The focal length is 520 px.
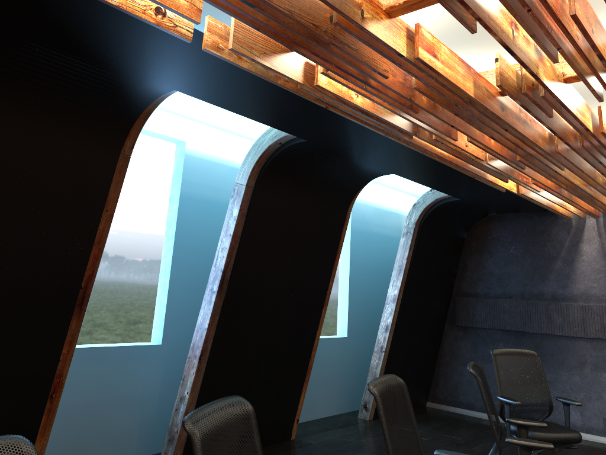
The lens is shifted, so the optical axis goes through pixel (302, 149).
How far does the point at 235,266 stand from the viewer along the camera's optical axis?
16.7ft

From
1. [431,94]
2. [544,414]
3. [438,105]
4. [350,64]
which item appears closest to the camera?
[350,64]

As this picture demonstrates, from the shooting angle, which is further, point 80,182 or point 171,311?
point 171,311

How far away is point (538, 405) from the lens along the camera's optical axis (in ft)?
17.1

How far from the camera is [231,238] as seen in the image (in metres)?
5.05

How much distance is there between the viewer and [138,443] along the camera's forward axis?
5.15 meters

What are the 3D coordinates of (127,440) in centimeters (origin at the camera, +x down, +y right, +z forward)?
(284, -171, 507)

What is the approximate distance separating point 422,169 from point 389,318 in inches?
109

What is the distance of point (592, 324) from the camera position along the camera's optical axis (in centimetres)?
715

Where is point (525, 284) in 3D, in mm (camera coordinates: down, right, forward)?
(2043, 3372, 7855)

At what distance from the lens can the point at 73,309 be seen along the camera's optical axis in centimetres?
397

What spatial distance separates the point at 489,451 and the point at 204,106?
517 centimetres

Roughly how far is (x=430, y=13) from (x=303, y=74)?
3.44 feet

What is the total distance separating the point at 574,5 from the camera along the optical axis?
7.49 ft

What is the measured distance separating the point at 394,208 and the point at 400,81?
6.37 meters

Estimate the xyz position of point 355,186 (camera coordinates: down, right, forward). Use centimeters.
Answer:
(44, 62, 612)

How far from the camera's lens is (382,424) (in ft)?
8.83

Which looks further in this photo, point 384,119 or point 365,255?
point 365,255

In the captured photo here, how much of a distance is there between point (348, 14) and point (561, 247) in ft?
21.9

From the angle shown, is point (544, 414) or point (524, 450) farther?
point (544, 414)

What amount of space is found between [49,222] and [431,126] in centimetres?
288

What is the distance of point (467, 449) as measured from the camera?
6.09m

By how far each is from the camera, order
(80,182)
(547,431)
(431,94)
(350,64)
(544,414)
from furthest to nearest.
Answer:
(544,414), (547,431), (80,182), (431,94), (350,64)
